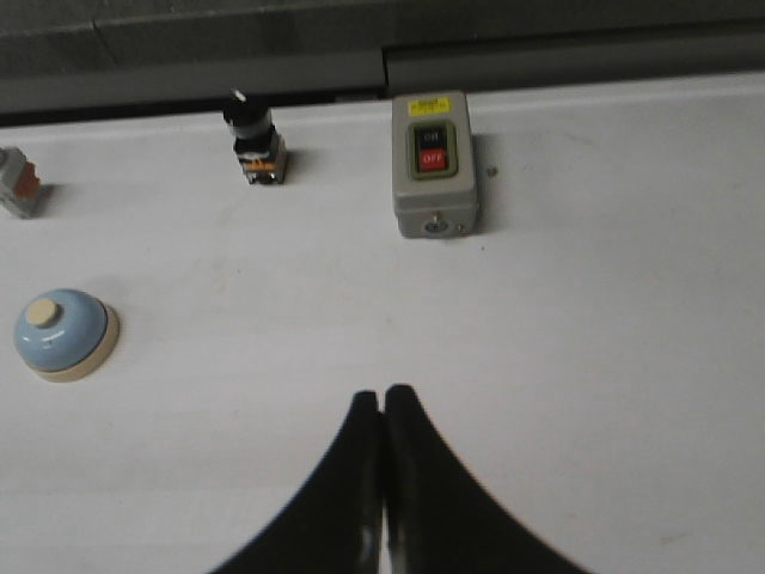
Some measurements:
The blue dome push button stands four centimetres high.
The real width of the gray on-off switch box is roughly six centimetres.
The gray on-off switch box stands five centimetres high.
